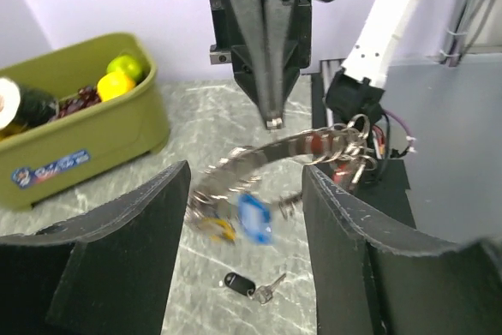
**Question:** Along the gripper's pointing direction, would the small black-headed key lie beyond a 7 cm advance? Write 1 for yes and 0 for no.
**Answer:** 0

**Question:** What direction, left or right, puts the gripper in line with the small black-headed key?
**Answer:** left

